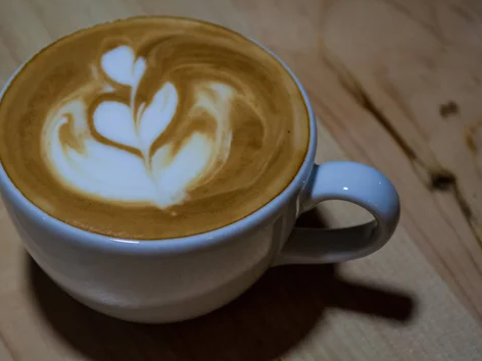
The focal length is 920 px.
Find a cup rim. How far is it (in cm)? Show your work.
Location: (173, 242)
Opposite edges: (4, 196), (304, 184)
Size in pixels = √((304 - 4)² + (196 - 184)²) = 300 px
Actual size ≈ 8.6 cm
Depth = focal length × actual size / size in pixels = 920 × 8.6 / 300 = 26.4 cm
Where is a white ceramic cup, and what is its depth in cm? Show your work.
Location: (210, 252)
Opposite edges: (39, 264), (397, 215)
Size in pixels = √((397 - 39)² + (264 - 215)²) = 361 px
Actual size ≈ 10.9 cm
Depth = focal length × actual size / size in pixels = 920 × 10.9 / 361 = 27.8 cm
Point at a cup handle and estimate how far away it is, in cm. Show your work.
Location: (347, 238)
Opposite edges: (275, 264), (384, 175)
Size in pixels = √((384 - 275)² + (264 - 175)²) = 141 px
Actual size ≈ 4.4 cm
Depth = focal length × actual size / size in pixels = 920 × 4.4 / 141 = 28.7 cm
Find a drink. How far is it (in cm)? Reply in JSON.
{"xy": [151, 127], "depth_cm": 29.9}
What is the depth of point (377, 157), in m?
0.365
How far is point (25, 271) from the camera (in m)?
0.328
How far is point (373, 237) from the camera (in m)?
0.297
